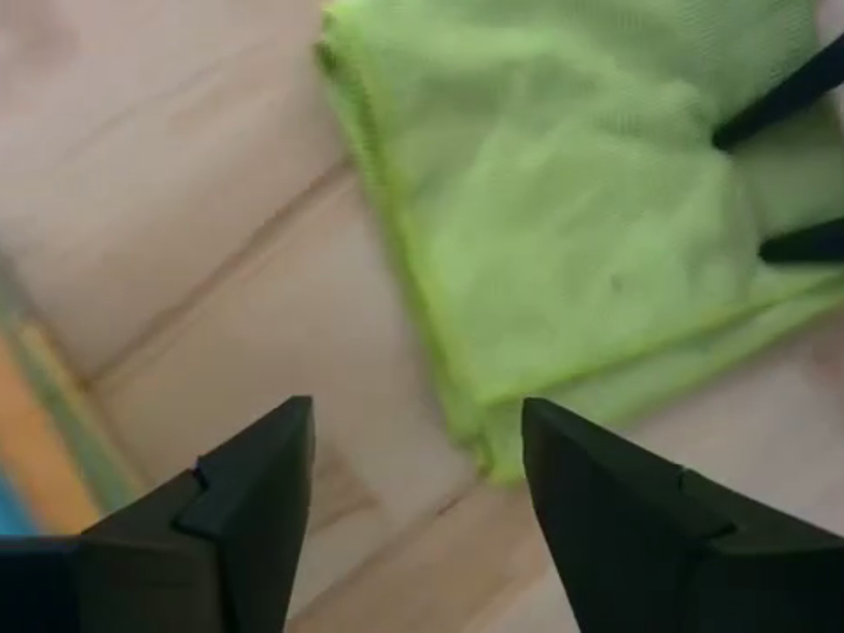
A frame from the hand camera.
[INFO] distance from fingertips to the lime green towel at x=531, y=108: 12.5 cm
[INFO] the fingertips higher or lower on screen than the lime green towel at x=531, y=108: lower
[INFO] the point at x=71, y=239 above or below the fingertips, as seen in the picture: above
